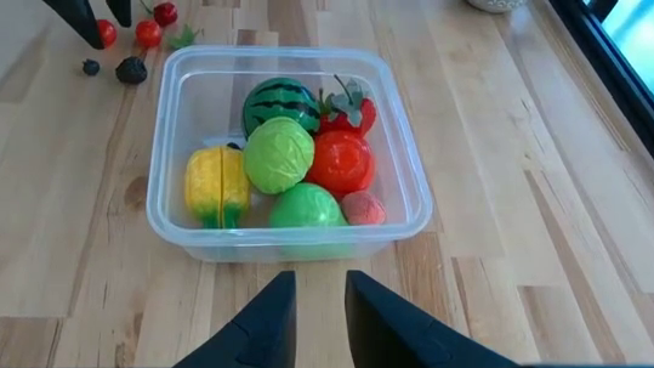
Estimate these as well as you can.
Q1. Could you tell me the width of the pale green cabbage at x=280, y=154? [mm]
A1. Around 49 mm

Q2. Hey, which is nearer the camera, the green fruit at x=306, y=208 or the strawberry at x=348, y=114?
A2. The green fruit

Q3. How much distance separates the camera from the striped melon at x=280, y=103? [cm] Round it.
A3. Around 29 cm

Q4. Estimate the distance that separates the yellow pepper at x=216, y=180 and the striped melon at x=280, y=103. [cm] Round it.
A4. Around 8 cm

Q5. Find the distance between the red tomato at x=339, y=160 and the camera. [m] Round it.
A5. Around 0.29 m

